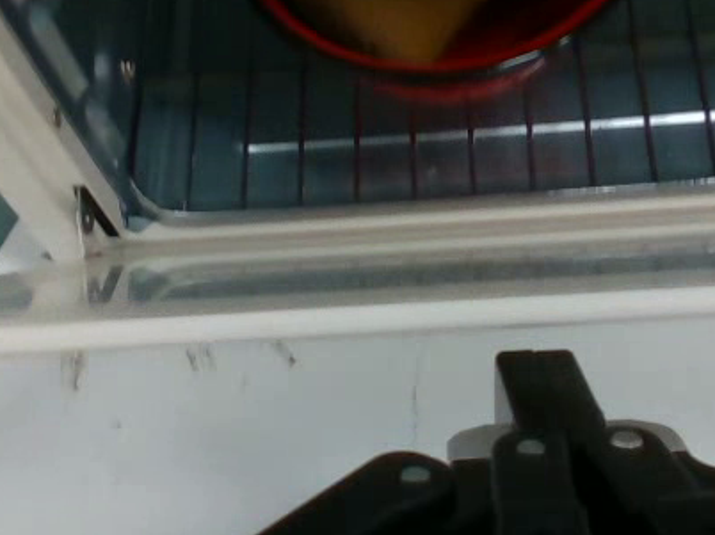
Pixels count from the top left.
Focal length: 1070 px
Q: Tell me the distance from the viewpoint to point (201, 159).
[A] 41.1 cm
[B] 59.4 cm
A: A
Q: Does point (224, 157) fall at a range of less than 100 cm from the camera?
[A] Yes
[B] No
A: A
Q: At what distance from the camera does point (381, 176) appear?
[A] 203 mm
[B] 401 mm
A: B
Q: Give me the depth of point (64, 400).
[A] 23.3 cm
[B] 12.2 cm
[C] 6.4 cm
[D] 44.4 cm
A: D
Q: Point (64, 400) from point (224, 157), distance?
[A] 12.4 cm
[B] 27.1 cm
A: A
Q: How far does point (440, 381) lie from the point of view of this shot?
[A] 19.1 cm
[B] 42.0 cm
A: B
